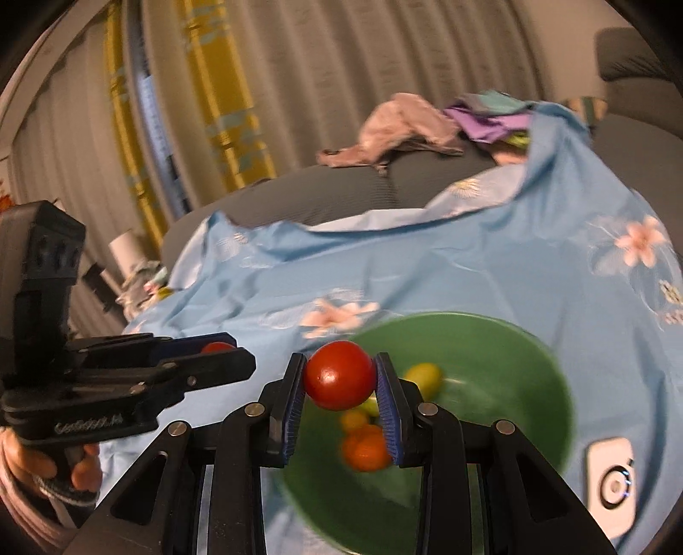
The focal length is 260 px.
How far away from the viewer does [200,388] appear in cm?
10.7

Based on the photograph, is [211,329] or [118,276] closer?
[211,329]

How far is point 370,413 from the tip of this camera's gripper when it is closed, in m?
0.121

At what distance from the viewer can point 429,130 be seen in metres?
0.479

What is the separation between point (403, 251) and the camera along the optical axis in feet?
1.648

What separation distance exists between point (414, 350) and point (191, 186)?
3.736 ft

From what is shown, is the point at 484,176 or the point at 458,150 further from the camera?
the point at 458,150

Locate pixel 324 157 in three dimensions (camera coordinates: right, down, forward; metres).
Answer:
(-0.044, -0.363, 0.639)

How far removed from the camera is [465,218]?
1.631 feet

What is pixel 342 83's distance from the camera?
0.783m

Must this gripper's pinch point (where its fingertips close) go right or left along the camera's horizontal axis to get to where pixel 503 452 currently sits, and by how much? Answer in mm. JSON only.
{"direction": "right", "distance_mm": 45}

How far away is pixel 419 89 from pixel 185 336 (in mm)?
1140

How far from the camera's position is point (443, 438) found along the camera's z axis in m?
0.063

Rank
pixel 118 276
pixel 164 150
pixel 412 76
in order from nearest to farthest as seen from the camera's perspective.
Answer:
pixel 412 76 < pixel 164 150 < pixel 118 276

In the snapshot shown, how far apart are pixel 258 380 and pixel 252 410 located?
271 mm

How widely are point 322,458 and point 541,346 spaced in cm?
19.5

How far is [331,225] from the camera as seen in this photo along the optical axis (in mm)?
601

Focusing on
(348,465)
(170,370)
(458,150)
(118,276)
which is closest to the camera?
(170,370)

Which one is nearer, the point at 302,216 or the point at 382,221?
the point at 382,221

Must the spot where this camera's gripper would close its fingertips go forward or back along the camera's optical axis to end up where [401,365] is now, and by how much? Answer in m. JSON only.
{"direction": "forward", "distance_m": 0.120}

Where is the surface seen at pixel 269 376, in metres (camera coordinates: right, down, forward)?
(-0.093, 0.110, 0.326)

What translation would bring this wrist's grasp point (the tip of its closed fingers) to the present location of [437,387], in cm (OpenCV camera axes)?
(9.0, 5.2, 9.5)

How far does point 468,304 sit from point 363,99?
0.928 metres

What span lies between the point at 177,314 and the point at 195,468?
0.603 metres

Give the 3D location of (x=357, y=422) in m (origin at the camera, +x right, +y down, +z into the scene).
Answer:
(0.015, 0.114, 0.213)

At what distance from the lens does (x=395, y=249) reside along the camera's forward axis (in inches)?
20.33

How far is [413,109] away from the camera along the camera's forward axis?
47.9 centimetres
